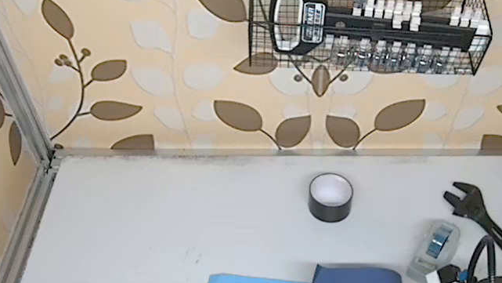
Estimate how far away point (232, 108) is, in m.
1.185
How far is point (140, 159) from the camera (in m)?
1.230
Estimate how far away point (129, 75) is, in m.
1.115
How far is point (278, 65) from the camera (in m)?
1.116
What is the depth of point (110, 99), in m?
1.154
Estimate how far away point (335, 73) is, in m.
1.108
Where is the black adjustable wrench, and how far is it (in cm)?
(468, 201), 113.1 cm
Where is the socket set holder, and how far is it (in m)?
(370, 34), 0.872 m
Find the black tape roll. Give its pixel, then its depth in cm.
(330, 194), 114.6 cm
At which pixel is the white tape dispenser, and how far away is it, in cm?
(438, 243), 102.1 cm
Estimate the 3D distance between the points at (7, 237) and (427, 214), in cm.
83.5
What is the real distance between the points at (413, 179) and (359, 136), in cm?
14.9
